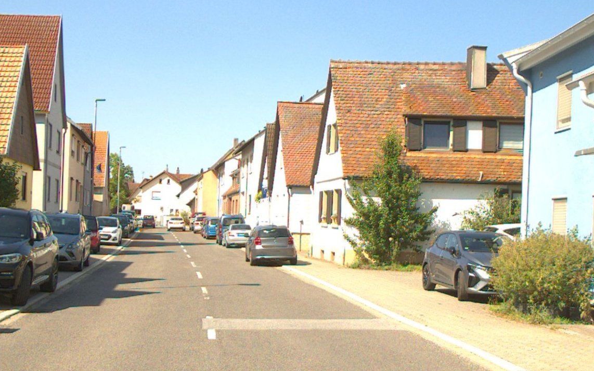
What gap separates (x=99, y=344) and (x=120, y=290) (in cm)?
857

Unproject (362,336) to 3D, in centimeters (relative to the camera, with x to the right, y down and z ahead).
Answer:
(94, 207, 1195)

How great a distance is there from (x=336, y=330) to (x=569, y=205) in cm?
883

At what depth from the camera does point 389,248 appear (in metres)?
30.0

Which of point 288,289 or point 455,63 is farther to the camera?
point 455,63

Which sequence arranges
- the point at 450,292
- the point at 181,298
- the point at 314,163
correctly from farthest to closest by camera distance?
the point at 314,163 > the point at 450,292 > the point at 181,298

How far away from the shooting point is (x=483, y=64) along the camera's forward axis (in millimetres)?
32953

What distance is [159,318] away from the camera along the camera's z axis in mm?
14126

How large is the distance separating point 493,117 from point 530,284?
17.5m

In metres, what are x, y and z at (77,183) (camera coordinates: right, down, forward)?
(-16.08, -0.11, 61.29)

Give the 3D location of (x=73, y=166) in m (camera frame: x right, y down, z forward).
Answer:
(-15.68, -1.27, 58.74)

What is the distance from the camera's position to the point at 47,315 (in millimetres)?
14211

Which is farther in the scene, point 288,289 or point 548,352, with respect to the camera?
point 288,289

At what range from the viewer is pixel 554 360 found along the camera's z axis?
9869 millimetres

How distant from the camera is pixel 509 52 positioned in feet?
73.4

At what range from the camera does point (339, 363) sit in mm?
9571

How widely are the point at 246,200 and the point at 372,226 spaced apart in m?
38.6

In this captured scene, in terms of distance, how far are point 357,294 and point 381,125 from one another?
47.8 ft

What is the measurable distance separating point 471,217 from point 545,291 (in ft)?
52.6

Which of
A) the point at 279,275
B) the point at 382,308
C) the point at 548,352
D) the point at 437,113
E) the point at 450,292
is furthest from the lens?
the point at 437,113

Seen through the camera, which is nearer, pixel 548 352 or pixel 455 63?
pixel 548 352

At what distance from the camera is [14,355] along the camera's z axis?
32.5ft

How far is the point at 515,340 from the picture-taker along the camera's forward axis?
37.7 feet
